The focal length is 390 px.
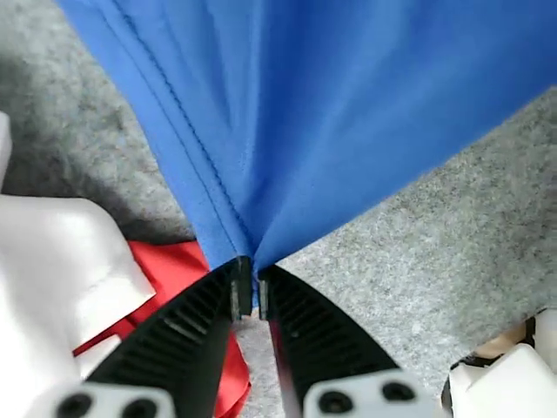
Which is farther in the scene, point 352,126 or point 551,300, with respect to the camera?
point 551,300

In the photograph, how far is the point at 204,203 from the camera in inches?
6.86

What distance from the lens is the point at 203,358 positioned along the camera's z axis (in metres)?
0.089

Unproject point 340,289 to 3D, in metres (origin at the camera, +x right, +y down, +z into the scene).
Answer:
(0.039, 0.045, 0.208)

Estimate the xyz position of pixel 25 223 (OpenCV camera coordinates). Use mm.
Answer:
(-94, 8, 155)

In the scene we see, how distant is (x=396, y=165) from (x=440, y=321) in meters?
0.101

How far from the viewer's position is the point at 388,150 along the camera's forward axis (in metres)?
0.169

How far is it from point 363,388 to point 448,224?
14.0cm

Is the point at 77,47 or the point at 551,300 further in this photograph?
the point at 551,300

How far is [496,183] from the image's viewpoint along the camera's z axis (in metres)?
0.184

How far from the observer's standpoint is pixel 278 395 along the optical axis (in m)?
0.241

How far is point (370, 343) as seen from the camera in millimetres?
89

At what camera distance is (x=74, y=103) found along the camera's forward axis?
168mm

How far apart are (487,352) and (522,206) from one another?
3.74 inches

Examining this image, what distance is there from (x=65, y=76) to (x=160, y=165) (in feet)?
0.169

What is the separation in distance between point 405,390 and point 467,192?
13.7 cm

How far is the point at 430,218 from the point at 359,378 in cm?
13.2

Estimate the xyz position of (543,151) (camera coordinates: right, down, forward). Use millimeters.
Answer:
(123, -23, 177)

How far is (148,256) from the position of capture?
184mm

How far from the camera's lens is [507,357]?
0.727ft

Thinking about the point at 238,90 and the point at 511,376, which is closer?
the point at 238,90
